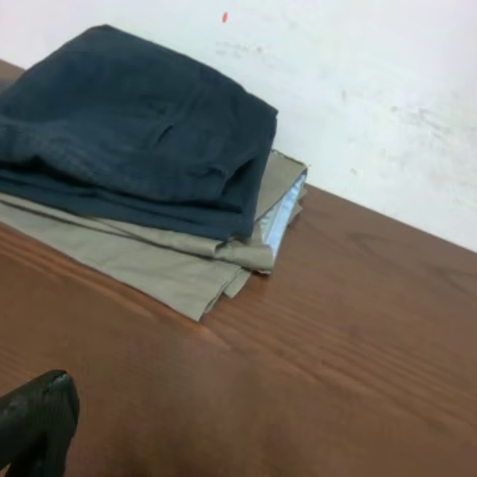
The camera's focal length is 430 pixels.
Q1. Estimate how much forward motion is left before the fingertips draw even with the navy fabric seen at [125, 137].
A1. 34.0 cm in the pointing direction.

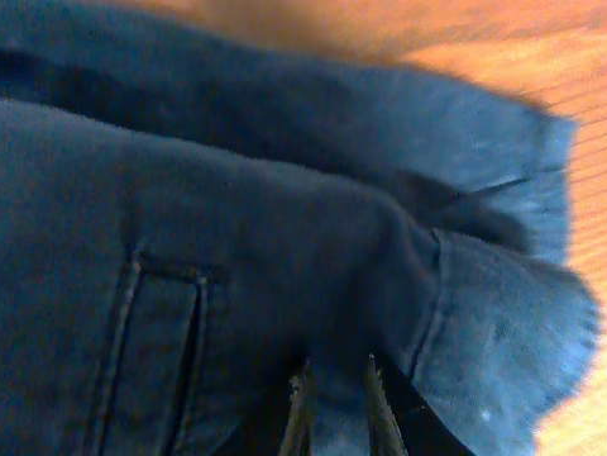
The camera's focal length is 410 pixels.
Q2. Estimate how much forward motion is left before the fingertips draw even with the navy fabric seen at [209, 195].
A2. 2.7 cm in the pointing direction.

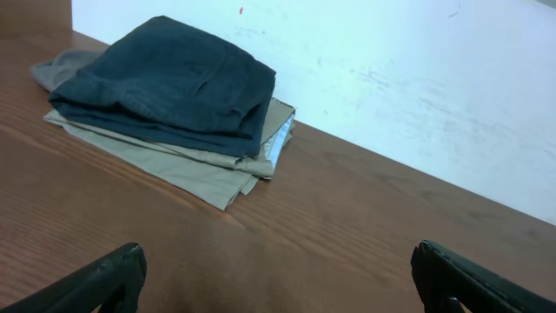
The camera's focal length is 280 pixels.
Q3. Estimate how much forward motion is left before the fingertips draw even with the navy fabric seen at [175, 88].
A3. 34.3 cm in the pointing direction.

